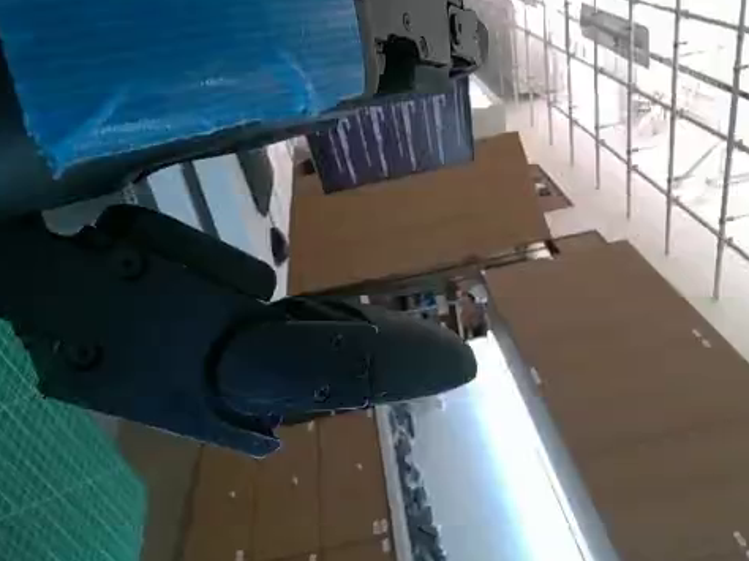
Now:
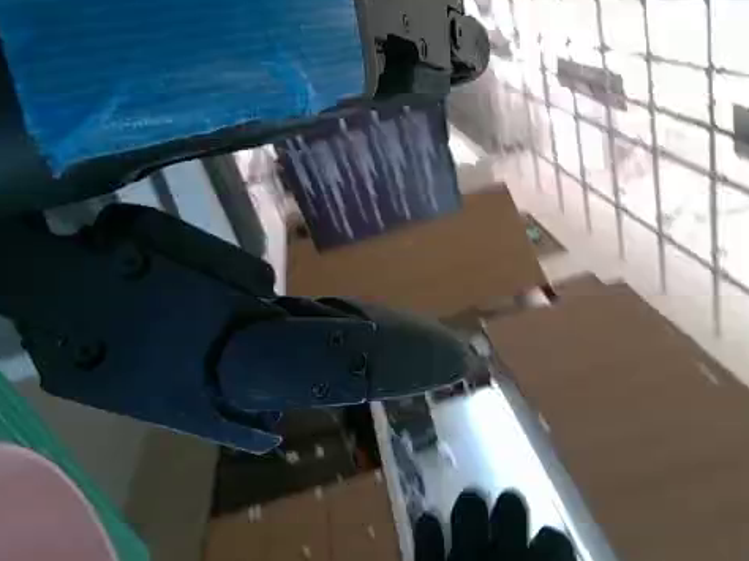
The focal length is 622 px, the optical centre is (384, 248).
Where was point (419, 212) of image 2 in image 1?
[425, 162]
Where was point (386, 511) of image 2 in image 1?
[375, 449]
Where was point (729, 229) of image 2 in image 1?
[739, 197]
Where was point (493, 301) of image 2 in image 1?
[494, 250]
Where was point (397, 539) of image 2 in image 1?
[384, 476]
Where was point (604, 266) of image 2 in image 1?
[609, 223]
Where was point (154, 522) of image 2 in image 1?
[149, 444]
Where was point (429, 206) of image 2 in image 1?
[435, 157]
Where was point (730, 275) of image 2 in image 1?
[736, 243]
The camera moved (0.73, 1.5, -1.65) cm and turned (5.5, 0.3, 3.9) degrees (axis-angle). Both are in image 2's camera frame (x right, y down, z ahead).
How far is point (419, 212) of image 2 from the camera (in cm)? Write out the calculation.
In image 1: (425, 162)
Lens distortion: small
Corrected for the turn = (425, 162) rotated by (-5.5, -0.3, -3.9) degrees = (418, 220)
Disparity in y = 220 - 212 = 8 px, too small to triangulate
Estimated depth: about 143.7 cm
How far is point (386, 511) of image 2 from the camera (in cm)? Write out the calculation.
In image 1: (375, 449)
Lens distortion: small
Corrected for the turn = (375, 449) rotated by (-5.5, -0.3, -3.9) degrees = (388, 518)
Disparity in y = 518 - 511 = 7 px, too small to triangulate
Estimated depth: about 251.7 cm
